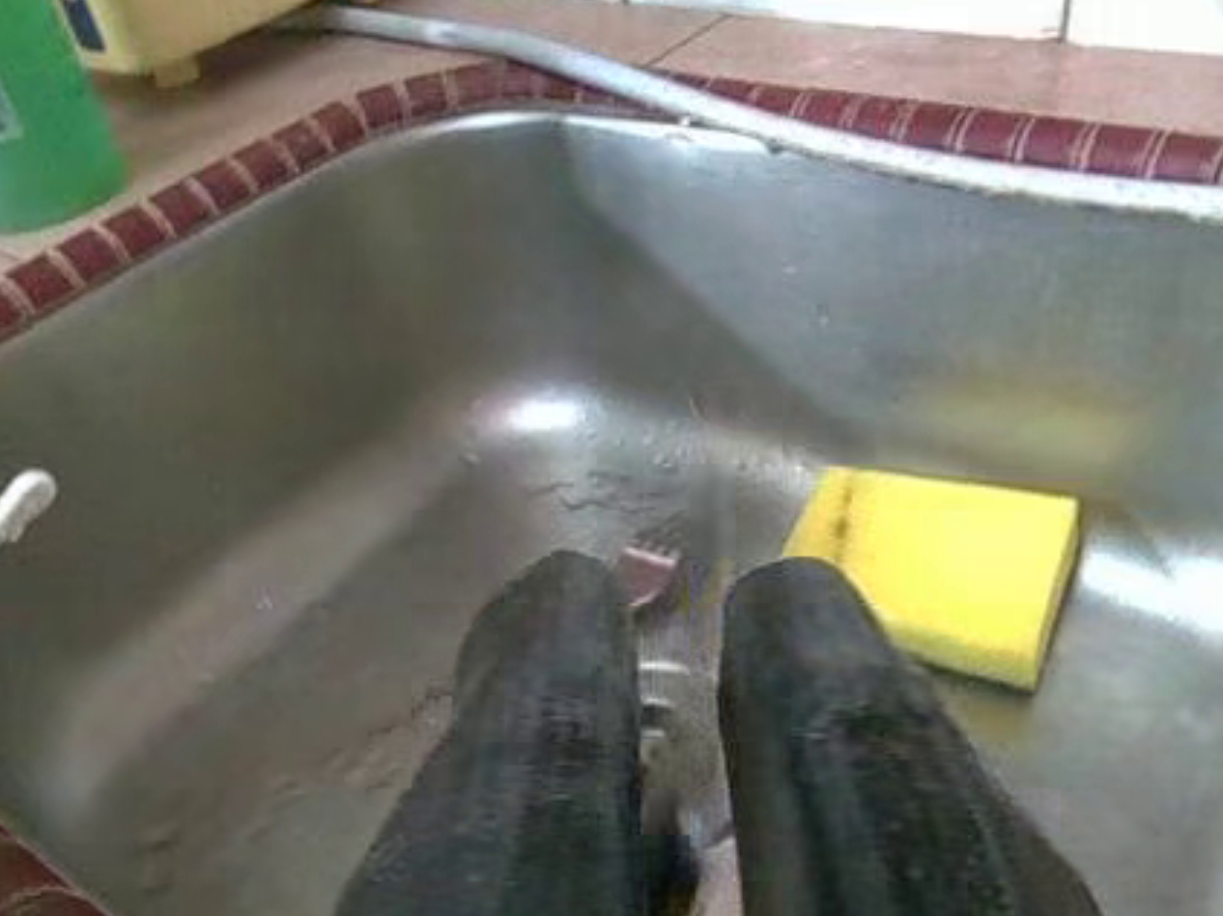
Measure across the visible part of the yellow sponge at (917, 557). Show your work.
True size ≈ 9.4 cm
Endpoints: (798, 524), (1063, 598)
Size in pixels = √((1063 − 798)² + (598 − 524)²) = 275 px
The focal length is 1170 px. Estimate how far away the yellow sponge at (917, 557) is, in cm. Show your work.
Depth = focal length × true size ÷ size in pixels = 1170 × 9.4 ÷ 275 = 40.0 cm
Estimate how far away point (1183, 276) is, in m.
0.323
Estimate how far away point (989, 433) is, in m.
0.401
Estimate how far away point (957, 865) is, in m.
0.062
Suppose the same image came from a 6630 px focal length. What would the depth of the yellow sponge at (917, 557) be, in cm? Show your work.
Depth = focal length × true size ÷ size in pixels = 6630 × 9.4 ÷ 275 = 226.6 cm
